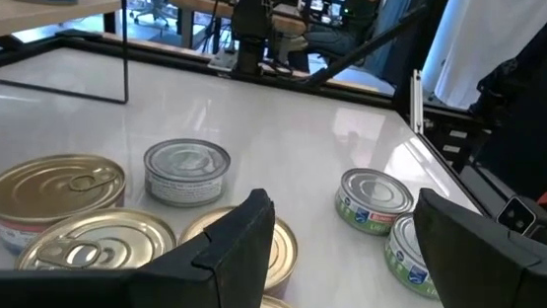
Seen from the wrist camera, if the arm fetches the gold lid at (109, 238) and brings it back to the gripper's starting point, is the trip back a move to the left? no
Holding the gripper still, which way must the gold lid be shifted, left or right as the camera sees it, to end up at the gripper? right
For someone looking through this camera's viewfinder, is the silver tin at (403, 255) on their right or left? right
